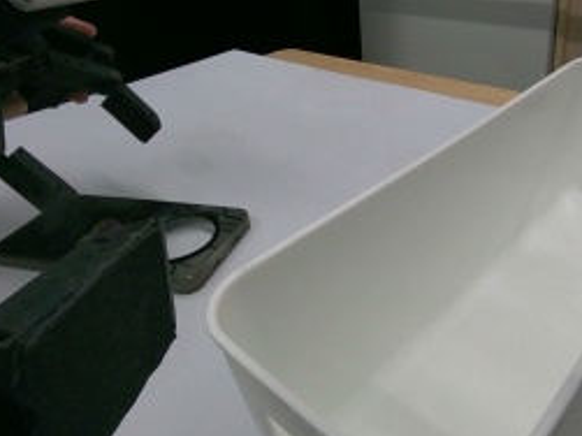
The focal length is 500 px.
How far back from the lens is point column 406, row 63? Approximately 1787 mm
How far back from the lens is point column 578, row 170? Approximately 301 mm
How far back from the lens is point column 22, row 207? Approximately 435 mm
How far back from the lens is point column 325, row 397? Approximately 206 mm
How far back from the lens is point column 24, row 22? Approximately 294 mm
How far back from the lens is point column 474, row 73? Approximately 1593 mm
